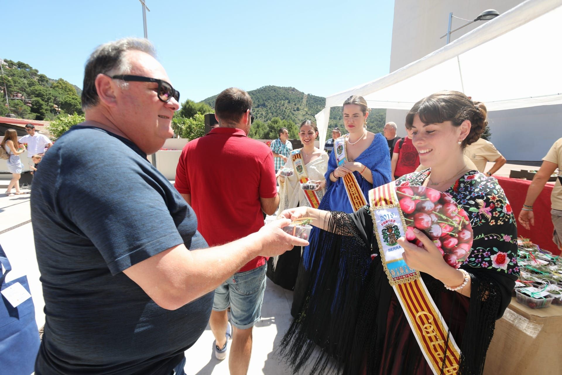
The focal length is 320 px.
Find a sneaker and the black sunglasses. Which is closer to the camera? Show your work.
Sneaker: pixel (223, 351), depth ≈ 149.0 cm
Black sunglasses: pixel (162, 86), depth ≈ 70.6 cm
Comparison: 70.6 < 149.0
Answer: black sunglasses
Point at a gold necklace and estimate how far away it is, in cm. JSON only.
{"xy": [449, 178], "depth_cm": 98.5}
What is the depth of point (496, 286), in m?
0.834
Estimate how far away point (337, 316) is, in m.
1.046
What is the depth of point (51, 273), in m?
0.626
